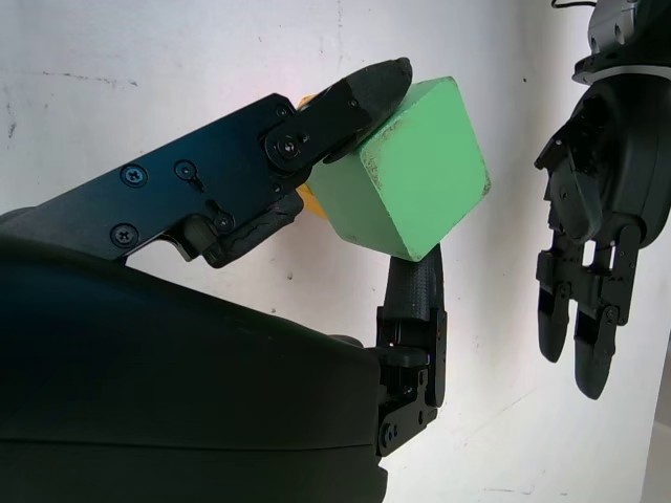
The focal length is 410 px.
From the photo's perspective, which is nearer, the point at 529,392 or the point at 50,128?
the point at 50,128

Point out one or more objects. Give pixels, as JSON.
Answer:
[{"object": "green block", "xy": [404, 173]}, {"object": "yellow block", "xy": [305, 103]}]

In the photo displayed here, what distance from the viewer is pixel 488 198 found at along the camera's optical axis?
1.202ft

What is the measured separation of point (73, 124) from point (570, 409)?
59.9cm

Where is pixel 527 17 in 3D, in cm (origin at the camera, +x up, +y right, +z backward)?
(20.0, 15.6, -34.7)

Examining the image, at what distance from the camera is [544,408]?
0.493 metres

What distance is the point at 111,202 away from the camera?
0.070 meters

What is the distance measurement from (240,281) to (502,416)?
345 mm

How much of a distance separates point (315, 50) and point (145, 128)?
0.115 meters

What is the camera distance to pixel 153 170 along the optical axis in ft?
0.243

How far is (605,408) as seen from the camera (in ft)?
1.893

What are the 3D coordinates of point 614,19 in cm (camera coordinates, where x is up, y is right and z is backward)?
(13.5, 15.7, -23.7)

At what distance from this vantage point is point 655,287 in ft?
1.882

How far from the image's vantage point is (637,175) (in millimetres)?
235

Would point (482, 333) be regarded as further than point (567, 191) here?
Yes

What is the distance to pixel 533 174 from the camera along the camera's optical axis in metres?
0.390

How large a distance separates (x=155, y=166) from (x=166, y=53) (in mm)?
184

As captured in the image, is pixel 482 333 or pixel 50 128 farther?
pixel 482 333
